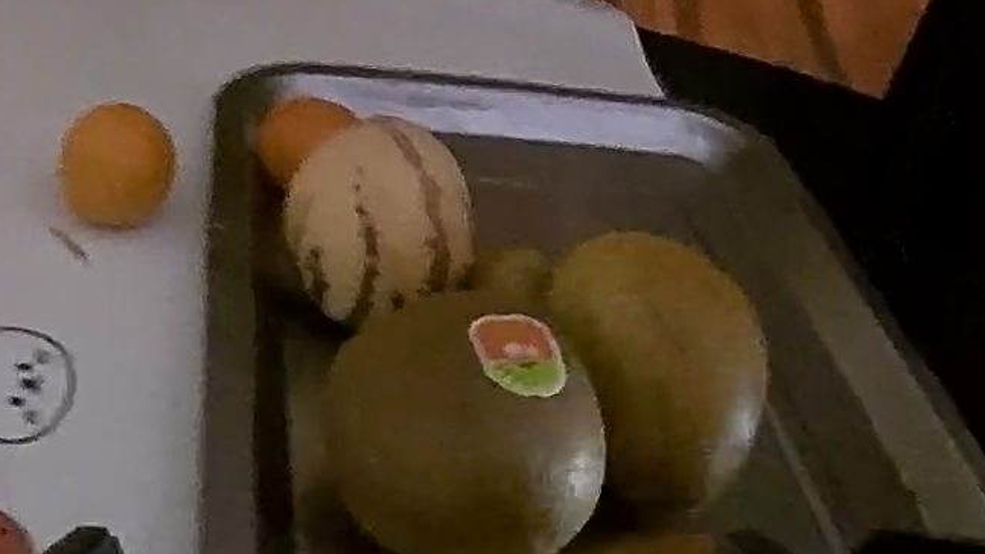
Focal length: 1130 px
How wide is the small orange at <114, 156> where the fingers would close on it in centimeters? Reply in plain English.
I'd estimate 3.2 centimetres.

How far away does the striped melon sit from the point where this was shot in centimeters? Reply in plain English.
Approximately 27.7 centimetres.

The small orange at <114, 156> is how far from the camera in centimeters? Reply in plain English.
Close to 29.7 centimetres.

